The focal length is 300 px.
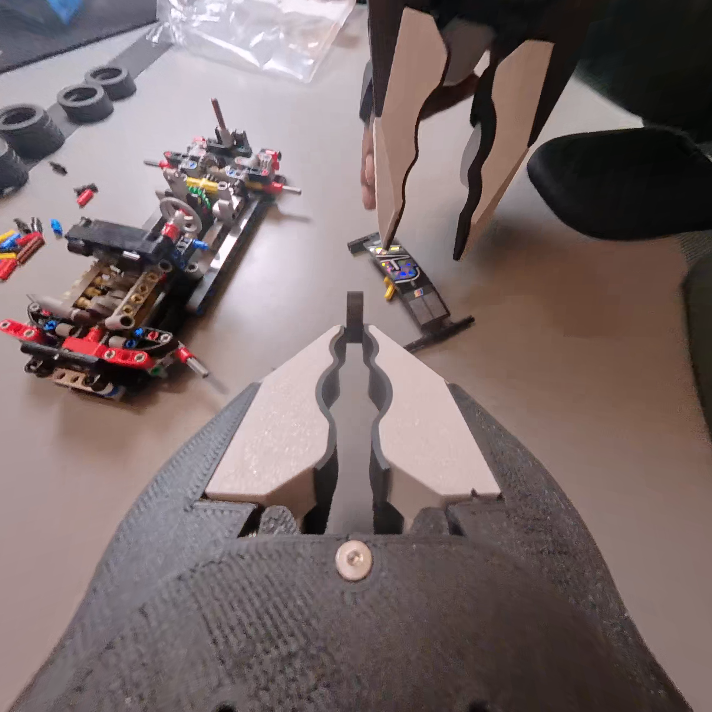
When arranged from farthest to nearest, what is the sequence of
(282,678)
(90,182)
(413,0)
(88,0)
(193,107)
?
(88,0) > (193,107) > (90,182) > (413,0) > (282,678)

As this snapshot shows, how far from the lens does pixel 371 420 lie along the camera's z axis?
17.9cm

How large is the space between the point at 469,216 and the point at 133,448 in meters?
0.23

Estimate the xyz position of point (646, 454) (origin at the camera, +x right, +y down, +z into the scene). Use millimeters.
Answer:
(172, 58, 177)

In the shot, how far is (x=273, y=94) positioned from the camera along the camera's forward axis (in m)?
0.34

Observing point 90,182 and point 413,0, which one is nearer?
point 413,0

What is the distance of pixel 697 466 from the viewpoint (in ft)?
0.57

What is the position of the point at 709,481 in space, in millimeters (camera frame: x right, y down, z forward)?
(203, 72, 172)

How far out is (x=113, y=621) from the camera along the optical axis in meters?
0.05

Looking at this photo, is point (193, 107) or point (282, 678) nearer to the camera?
point (282, 678)

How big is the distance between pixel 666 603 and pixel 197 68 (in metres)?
0.61

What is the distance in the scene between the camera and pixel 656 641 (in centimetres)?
13.9

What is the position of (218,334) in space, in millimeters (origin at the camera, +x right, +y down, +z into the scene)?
(-92, -15, 200)

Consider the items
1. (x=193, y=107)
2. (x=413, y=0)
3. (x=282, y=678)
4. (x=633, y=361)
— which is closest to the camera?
(x=282, y=678)

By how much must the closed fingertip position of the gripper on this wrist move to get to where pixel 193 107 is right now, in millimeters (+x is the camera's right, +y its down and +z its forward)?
(-172, -249, 164)

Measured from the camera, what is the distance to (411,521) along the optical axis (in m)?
0.07

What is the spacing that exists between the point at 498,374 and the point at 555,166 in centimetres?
21.4

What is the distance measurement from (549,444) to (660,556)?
7.0 centimetres

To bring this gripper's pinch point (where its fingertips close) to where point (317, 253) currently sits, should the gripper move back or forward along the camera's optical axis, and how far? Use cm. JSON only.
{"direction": "forward", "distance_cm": 8.3}

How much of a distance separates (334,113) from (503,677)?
0.42 meters

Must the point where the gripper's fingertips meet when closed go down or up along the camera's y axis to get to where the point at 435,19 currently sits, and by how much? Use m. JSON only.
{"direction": "up", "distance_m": 0.143}

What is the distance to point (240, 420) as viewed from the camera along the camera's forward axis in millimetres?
82

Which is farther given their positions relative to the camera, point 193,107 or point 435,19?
point 193,107

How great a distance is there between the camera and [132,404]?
17.6 cm

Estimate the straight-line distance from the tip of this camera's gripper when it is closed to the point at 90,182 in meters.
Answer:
0.29

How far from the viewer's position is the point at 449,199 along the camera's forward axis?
0.885 feet
